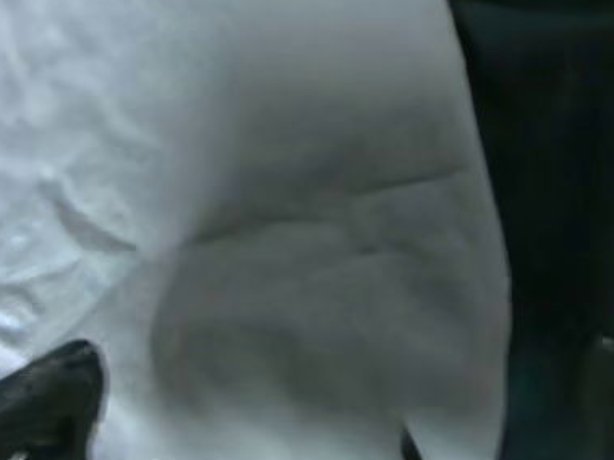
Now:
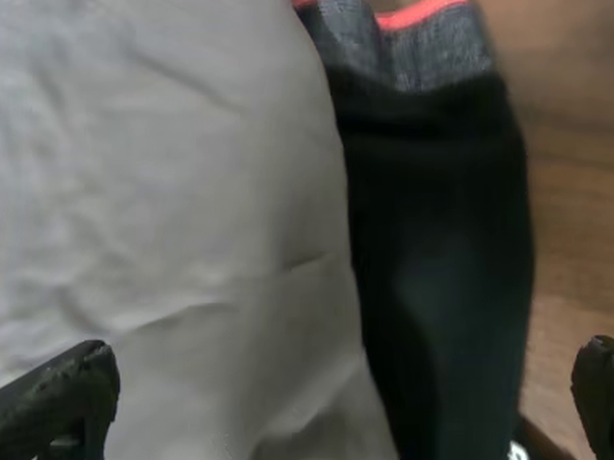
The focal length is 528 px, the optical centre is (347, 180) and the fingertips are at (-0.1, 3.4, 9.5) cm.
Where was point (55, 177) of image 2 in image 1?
[28, 28]
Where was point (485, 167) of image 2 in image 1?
[593, 49]
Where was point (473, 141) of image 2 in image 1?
[582, 14]
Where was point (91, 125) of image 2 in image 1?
out of view
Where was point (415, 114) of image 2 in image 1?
out of view
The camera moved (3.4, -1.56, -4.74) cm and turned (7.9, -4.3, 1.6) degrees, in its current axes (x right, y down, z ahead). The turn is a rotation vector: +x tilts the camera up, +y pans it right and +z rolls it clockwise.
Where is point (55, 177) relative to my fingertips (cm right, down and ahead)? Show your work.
Same point in image 1: (28, 28)
Lens distortion: small
Without the rotation = (28, 28) rotated by (-7.9, 4.3, -1.6) degrees = (85, 117)
Shift in y = 117 − 177 = -60 px
Pixels from centre = 117 − 180 = -63 px
Depth = (focal length × move down − pixels from centre × move ahead) / shift = (528 × (-1.56) − (-63) × (-4.74)) / (-60) = (-823.68 − 298.62) / (-60) = -1122.3 / (-60) = 18.7 cm
Right of the camera = (x − centre x) × depth / focal length = (55 − 347) × 18.7 / 528 = -10.3 cm
Down from the camera = (y − centre y) × depth / focal length = (177 − 180) × 18.7 / 528 = -0.1 cm
Offset = (right, down, depth) − fingertips = (-10.3, -0.1, 18.7) − (-0.1, 3.4, 9.5) = (-10.2, -3.5, 9.2) cm
Would closing now pinch that exact spot? no
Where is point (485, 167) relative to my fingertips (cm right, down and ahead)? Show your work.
Same point in image 1: (593, 49)
Lens distortion: small
Without the rotation = (593, 49) rotated by (-7.9, 4.3, -1.6) degrees = (633, 113)
Shift in x = 633 − 485 = 148 px
Pixels from centre = 633 − 347 = 286 px
Depth = (focal length × move right − pixels from centre × move ahead) / shift = (528 × 3.4 − 286 × (-4.74)) / 148 = (1795.2 − (-1355.64)) / 148 = 3150.84 / 148 = 21.3 cm
Right of the camera = (x − centre x) × depth / focal length = (485 − 347) × 21.3 / 528 = 5.6 cm
Down from the camera = (y − centre y) × depth / focal length = (167 − 180) × 21.3 / 528 = -0.5 cm
Offset = (right, down, depth) − fingertips = (5.6, -0.5, 21.3) − (-0.1, 3.4, 9.5) = (5.7, -3.9, 11.8) cm
Would closing now pinch that exact spot? no
